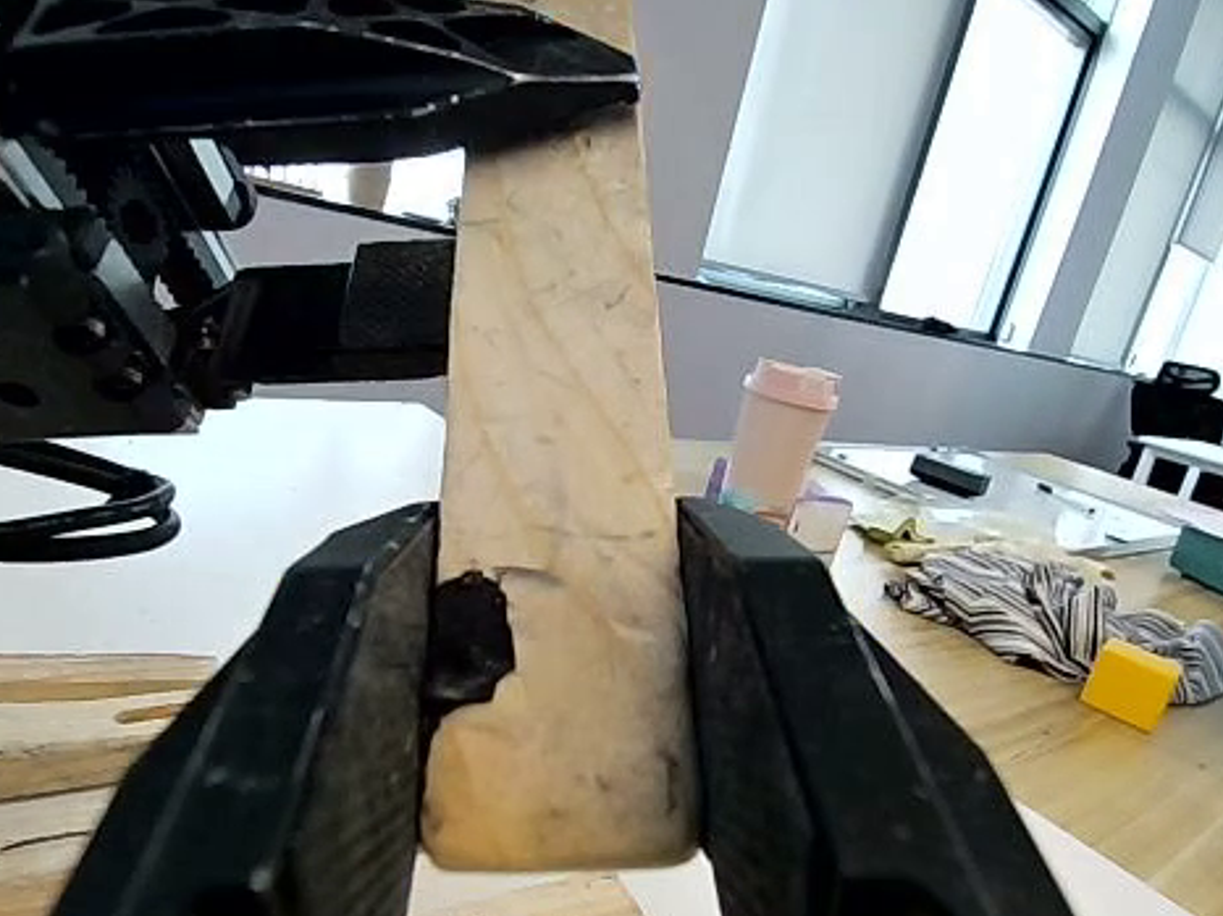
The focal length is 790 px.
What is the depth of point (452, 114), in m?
0.122
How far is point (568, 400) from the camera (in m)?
0.106
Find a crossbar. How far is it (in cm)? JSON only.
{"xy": [544, 237], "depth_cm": 11.8}
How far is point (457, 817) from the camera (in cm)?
8.1
